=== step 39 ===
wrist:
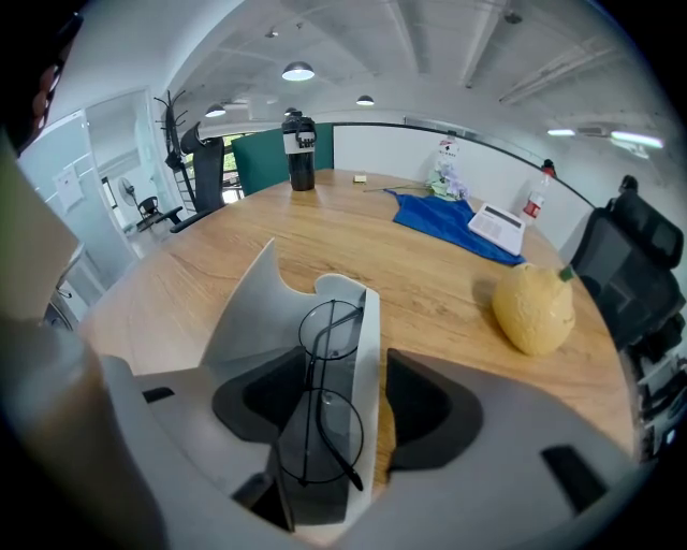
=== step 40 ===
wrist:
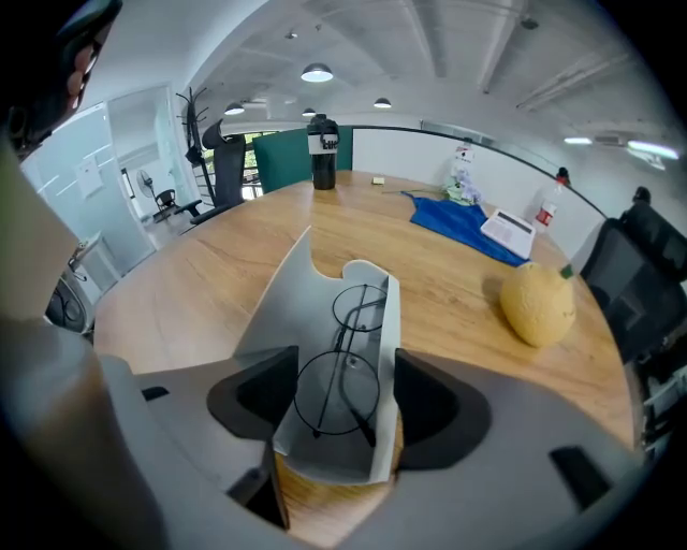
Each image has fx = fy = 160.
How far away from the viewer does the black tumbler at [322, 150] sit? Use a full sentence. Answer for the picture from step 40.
The distance from the camera to the black tumbler at [322, 150] comes out to 37.1 cm.
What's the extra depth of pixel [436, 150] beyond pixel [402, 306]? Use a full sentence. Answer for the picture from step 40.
Pixel [436, 150] sits deeper in the scene than pixel [402, 306], by 34.2 cm.
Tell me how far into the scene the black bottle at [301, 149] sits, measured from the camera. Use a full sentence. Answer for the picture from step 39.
In camera coordinates, the black bottle at [301, 149] has a depth of 34.3 cm.
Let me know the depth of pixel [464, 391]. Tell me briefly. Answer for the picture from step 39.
From the lens, pixel [464, 391] is about 4.2 cm away.
